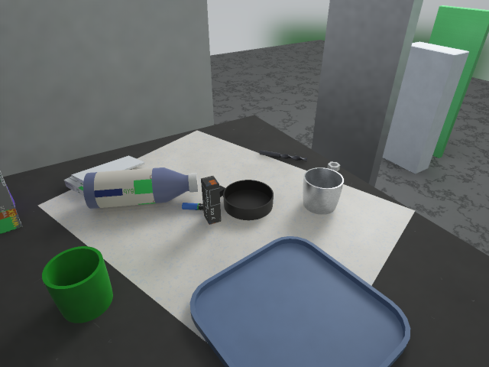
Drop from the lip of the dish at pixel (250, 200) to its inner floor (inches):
0.7 inches
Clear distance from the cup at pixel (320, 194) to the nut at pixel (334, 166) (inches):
3.1 inches
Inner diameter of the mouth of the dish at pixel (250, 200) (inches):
2.9 inches
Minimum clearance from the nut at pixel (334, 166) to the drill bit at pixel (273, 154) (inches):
1.6 inches
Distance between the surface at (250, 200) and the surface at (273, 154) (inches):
6.0 inches
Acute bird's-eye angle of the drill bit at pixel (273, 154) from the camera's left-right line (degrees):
18 deg
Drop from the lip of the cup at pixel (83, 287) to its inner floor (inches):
2.1 inches
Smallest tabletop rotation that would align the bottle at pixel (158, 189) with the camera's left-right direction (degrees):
8 deg
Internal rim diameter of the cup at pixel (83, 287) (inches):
2.0 inches
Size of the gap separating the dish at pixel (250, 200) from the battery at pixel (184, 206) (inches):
0.8 inches
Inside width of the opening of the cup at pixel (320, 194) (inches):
2.2 inches
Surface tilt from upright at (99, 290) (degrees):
1 deg
